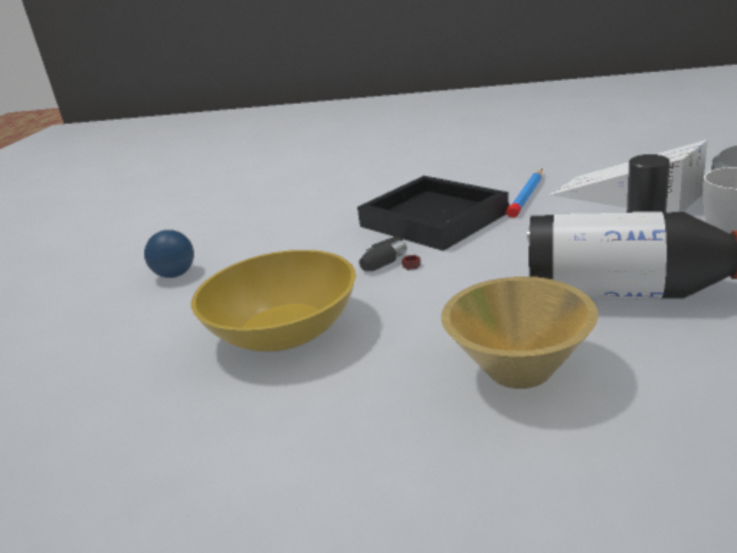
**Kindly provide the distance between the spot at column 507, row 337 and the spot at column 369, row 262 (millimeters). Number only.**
147

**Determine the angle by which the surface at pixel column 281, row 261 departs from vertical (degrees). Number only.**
24

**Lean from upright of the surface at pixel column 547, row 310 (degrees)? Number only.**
32

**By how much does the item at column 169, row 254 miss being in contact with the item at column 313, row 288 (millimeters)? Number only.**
78

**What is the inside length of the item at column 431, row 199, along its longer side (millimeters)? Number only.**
83

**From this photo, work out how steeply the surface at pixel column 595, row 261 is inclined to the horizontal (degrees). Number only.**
71

